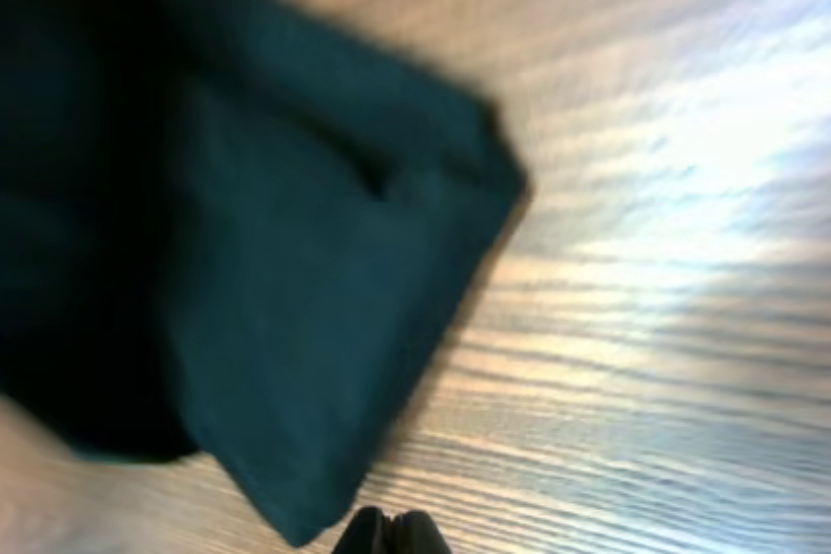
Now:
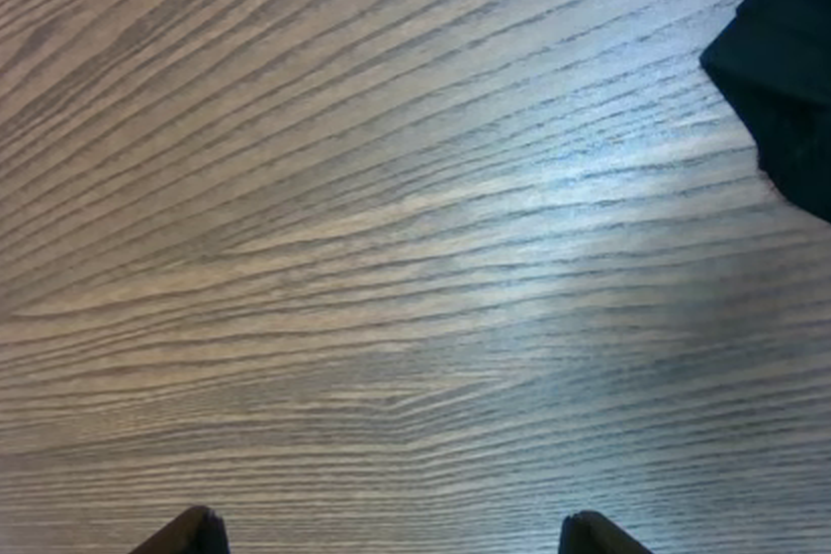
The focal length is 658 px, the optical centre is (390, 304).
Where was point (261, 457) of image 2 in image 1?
[528, 505]
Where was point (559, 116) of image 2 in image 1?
out of view
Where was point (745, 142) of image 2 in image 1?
out of view
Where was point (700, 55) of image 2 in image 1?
out of view
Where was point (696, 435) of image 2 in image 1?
out of view
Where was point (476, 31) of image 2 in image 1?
out of view
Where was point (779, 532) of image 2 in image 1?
out of view
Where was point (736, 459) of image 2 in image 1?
out of view
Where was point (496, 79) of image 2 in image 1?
out of view
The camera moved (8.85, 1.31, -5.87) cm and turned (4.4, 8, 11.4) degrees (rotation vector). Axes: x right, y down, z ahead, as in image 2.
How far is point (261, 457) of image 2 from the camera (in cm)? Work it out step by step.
In image 1: (528, 505)
Lens distortion: small
With the camera's turn undone = (528, 505) rotated by (-4.4, -8, -11.4) degrees = (479, 533)
Disparity in x = 479 - 261 = 218 px
Pixels from centre = 479 - 390 = 89 px
Depth = (focal length * move right - pixels from centre * move ahead) / disparity = (658 * 8.85 - 89 * (-5.87)) / 218 = (5823.3 - (-522.43)) / 218 = 6345.73 / 218 = 29.1 cm
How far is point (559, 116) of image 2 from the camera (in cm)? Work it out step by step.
In image 1: out of view, so can't triangulate
Depth by eye ~ 21.6 cm
